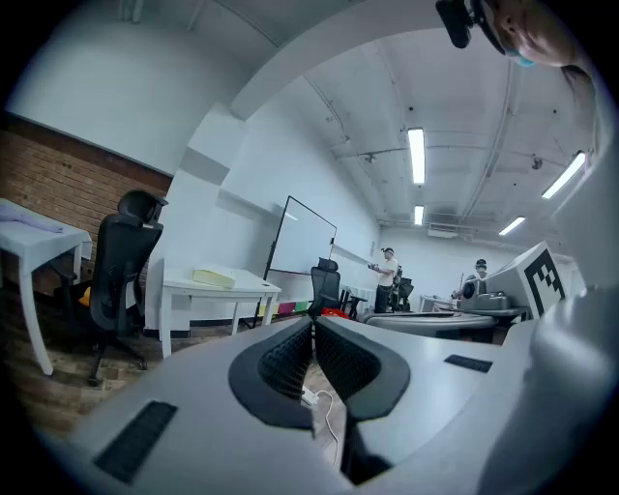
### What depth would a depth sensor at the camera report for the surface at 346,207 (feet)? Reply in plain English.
From the lens, the surface at 346,207 is about 9.8 ft away.

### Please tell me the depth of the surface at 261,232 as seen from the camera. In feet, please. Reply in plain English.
The distance between the lens and the surface at 261,232 is 5.7 ft.

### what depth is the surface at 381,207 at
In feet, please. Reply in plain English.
The range from the camera to the surface at 381,207 is 12.8 ft.

